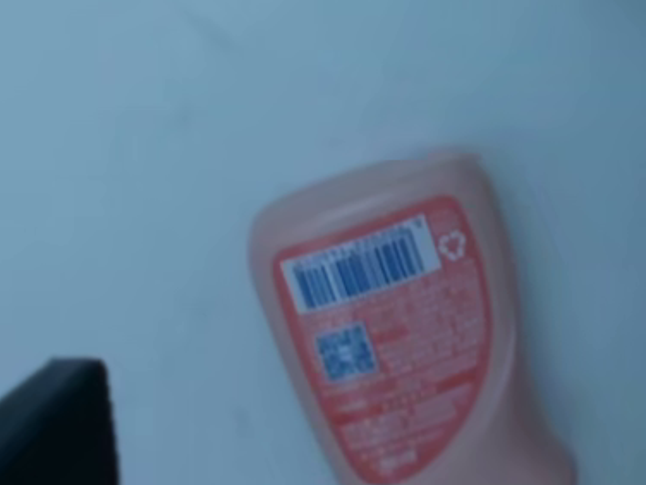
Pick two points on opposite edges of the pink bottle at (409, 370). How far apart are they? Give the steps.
Actual span ≈ 4.9 cm
Edge pixels: (302, 404), (522, 335)
Span in the image = sqrt((522 - 302)^2 + (404 - 335)^2) = 231 px
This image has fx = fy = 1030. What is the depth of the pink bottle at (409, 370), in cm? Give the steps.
Distance = focal length * actual span / span in the image = 1030 * 4.9 / 231 = 21.8 cm
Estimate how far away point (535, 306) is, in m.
0.248
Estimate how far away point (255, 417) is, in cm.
24.5
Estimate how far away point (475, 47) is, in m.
0.236
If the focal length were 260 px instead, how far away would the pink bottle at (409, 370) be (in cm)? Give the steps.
Distance = focal length * actual span / span in the image = 260 * 4.9 / 231 = 5.5 cm
